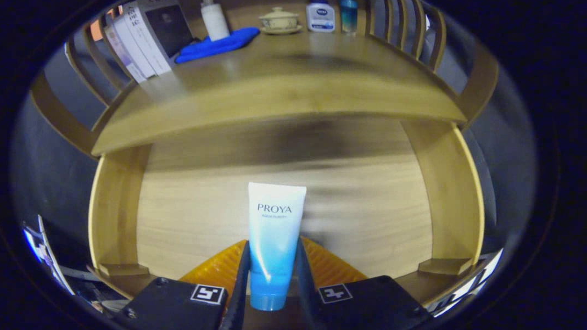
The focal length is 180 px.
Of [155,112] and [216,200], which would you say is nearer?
[155,112]

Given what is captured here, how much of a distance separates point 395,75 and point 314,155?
17.6 centimetres

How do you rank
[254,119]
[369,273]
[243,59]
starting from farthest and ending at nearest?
[243,59]
[369,273]
[254,119]

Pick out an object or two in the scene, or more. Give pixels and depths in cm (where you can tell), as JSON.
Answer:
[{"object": "pump bottle", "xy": [214, 18]}, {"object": "small white bottle", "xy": [320, 15]}, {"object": "drawer", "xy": [212, 199], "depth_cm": 21.9}, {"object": "countertop", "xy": [276, 76], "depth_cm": 16.5}, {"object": "tube", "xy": [275, 240], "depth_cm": 11.6}, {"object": "blue jar", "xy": [348, 14]}]

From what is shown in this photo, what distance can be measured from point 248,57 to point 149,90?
6.85 inches

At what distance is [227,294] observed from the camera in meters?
0.055

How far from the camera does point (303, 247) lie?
0.119 metres

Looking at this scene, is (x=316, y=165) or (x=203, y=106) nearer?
(x=203, y=106)

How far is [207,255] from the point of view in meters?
0.177

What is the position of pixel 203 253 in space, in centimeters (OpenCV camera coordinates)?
(-11.2, 13.0, 17.7)

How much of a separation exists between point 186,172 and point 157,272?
196 mm

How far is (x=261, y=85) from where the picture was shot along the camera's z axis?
0.512ft

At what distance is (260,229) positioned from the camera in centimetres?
11.6

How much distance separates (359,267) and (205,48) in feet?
1.475

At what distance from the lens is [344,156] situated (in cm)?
24.2

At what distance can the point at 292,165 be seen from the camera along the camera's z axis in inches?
9.44

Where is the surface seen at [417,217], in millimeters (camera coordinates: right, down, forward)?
(176, 79, 190)

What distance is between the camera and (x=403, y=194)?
0.208m
